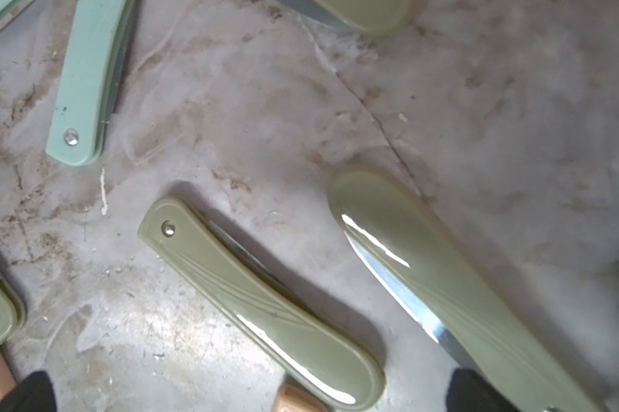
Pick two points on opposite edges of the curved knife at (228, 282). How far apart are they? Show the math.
Physical size ~ 9.8 cm
Endpoints: (146, 215), (375, 402)
Size in pixels = sqrt((375 - 146)**2 + (402 - 215)**2) = 296 px
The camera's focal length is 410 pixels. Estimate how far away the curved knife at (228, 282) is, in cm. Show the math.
Depth = focal length * physical size / size in pixels = 410 * 9.8 / 296 = 13.6 cm
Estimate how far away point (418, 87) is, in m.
0.131
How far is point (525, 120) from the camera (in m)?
0.122
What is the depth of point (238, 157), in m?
0.152
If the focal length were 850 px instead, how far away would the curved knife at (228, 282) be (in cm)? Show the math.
Depth = focal length * physical size / size in pixels = 850 * 9.8 / 296 = 28.1 cm
